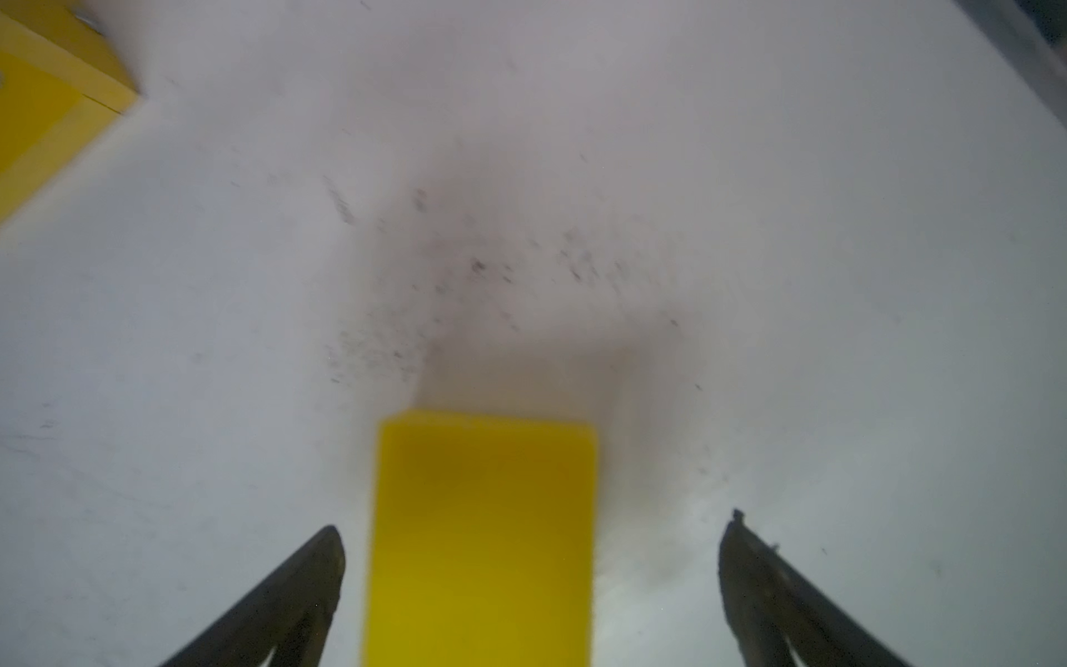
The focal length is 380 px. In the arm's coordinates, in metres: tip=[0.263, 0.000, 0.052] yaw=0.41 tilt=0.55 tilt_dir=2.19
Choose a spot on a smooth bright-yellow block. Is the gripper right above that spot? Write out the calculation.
Smooth bright-yellow block: pixel (479, 582)
Spot straight below the gripper: (534, 516)
Gap right in the picture ≈ -0.016 m
Gap up in the picture ≈ -0.018 m
Picture right, in the arm's axes = (cos(yaw), sin(yaw)) = (cos(0.41), sin(0.41)) = (0.917, 0.399)
Picture up, in the arm's axes = (-sin(yaw), cos(yaw)) = (-0.399, 0.917)
Move = gap right × picture right + gap up × picture up = -0.016 × (0.917, 0.399) + (-0.018) × (-0.399, 0.917) = (-0.007, -0.023) m
Goal = tip + move = (0.263, 0.000) + (-0.007, -0.023) = (0.256, -0.023) m
Length of the move = √((-0.007)² + (-0.023)²) = 0.024 m
Lined up (within 0.02 m)? 0.024 ≥ 0.02, so no
